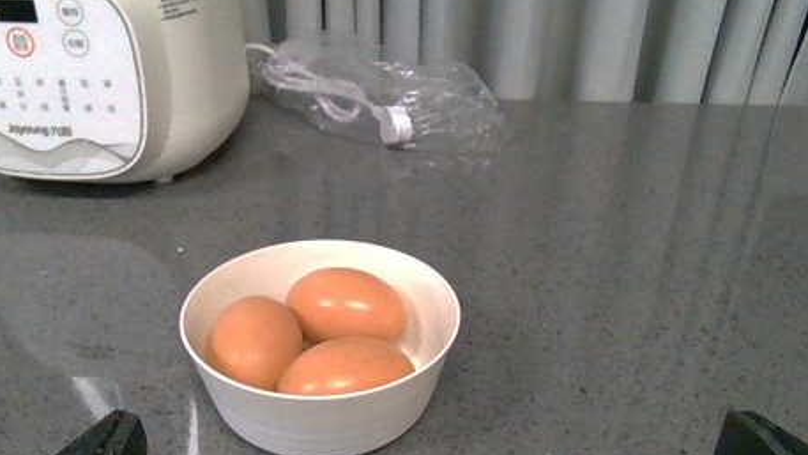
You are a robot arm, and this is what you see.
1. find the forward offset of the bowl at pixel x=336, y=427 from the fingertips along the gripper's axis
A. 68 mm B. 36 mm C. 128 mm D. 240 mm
C
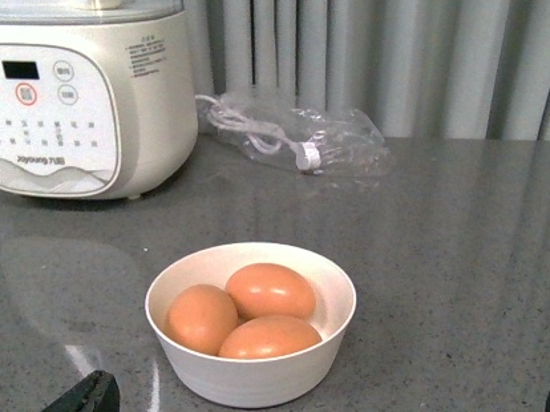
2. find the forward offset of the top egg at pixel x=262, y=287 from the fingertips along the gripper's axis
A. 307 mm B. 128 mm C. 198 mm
C
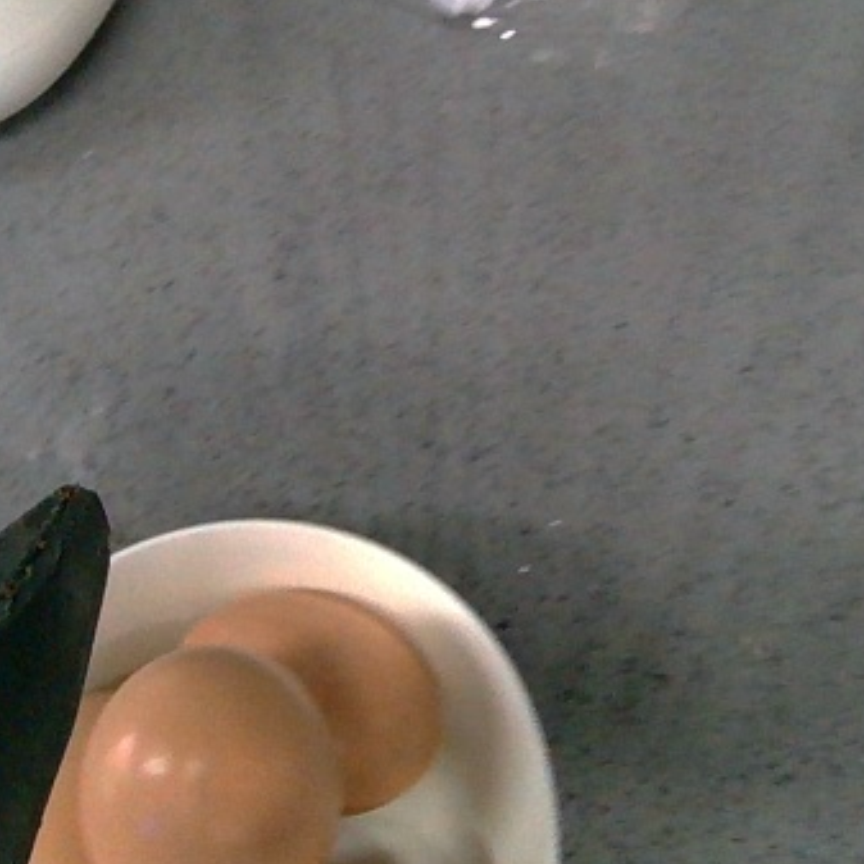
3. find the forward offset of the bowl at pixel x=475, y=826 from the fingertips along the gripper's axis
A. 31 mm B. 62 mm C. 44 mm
C
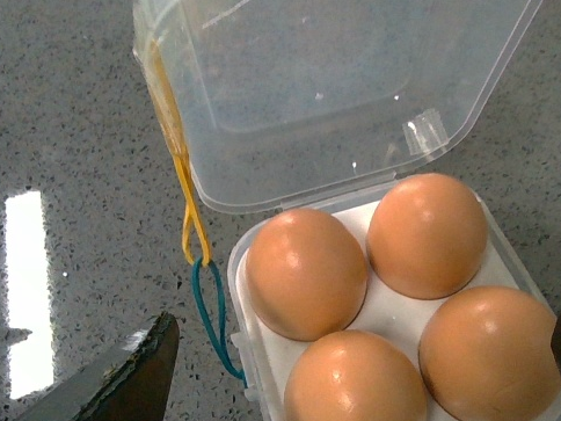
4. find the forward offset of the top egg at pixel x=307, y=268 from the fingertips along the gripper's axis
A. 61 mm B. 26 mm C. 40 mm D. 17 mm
C
